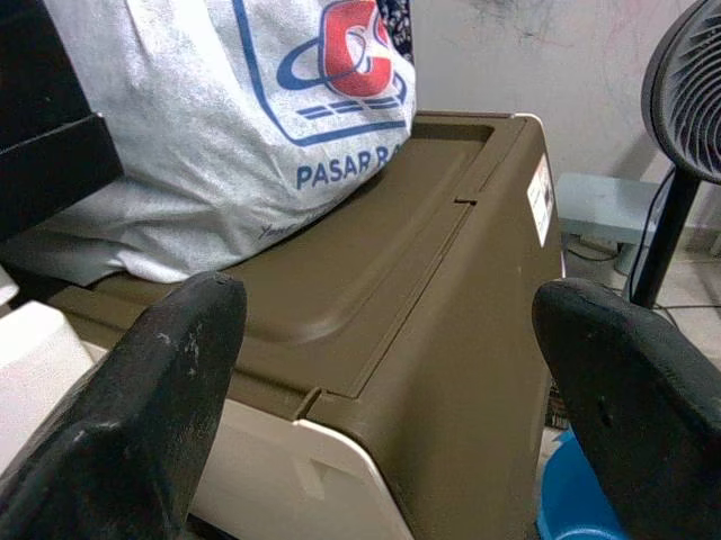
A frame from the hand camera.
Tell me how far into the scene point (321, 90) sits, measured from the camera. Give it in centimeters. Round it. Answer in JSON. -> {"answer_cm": 28}
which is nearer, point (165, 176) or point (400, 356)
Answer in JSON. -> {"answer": "point (400, 356)"}
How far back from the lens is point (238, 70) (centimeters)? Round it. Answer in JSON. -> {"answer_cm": 24}
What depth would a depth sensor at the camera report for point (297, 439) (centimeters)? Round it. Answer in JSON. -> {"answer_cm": 16}
